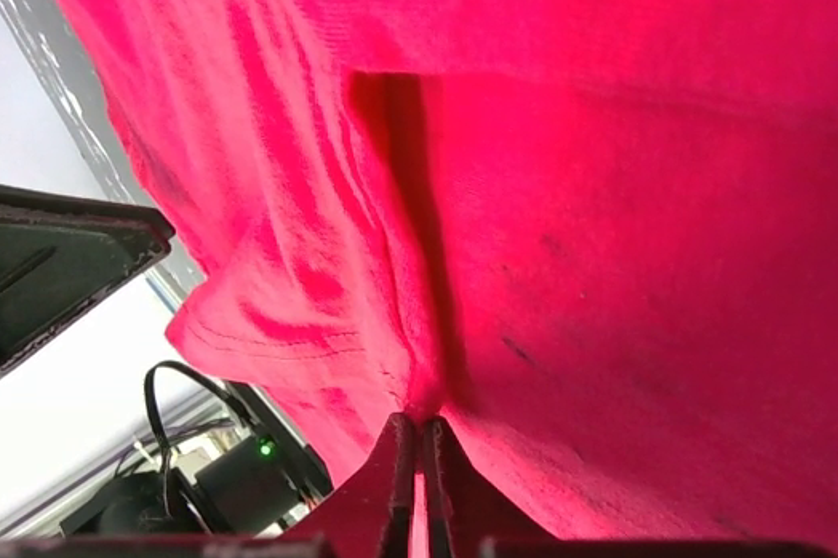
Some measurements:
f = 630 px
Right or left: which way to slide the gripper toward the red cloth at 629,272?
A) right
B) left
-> A
